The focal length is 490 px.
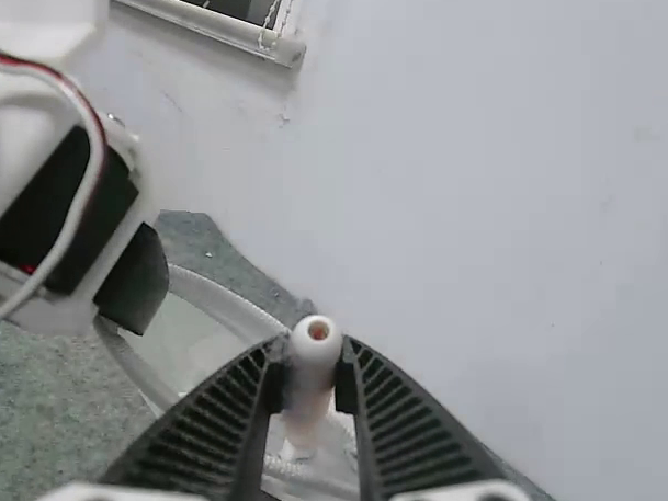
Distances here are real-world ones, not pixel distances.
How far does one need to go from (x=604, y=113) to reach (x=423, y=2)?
19.2 centimetres

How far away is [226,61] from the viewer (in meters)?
0.625

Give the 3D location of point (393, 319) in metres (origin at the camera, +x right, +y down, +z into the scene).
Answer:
(0.065, 0.076, 0.538)

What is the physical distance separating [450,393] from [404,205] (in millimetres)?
198

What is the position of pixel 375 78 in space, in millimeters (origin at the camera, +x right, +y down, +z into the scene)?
(42, -172, 494)

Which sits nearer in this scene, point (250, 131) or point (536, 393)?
point (536, 393)

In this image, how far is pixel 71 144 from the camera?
0.109 metres

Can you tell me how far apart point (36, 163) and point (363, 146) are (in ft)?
1.402

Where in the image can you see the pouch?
(221,303)

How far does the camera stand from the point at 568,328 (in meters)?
0.412

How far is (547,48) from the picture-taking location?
0.388 metres

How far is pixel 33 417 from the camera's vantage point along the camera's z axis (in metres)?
0.345

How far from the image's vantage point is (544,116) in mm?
397

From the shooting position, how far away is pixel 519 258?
42.7 centimetres

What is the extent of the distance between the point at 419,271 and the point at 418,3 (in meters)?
0.252

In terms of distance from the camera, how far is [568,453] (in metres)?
0.442

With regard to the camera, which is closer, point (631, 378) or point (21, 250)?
point (21, 250)
